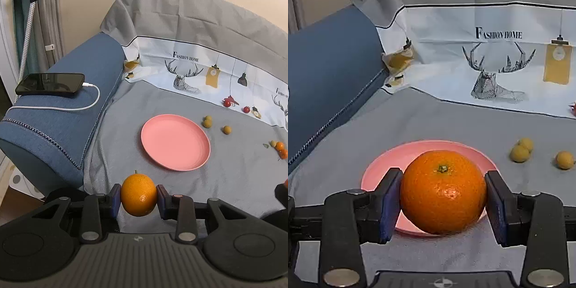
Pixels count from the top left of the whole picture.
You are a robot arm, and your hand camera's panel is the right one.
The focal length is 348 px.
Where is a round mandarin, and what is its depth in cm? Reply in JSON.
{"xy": [443, 192], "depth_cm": 12.0}
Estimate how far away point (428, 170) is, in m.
0.126
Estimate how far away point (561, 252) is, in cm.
6.6
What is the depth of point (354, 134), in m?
0.610
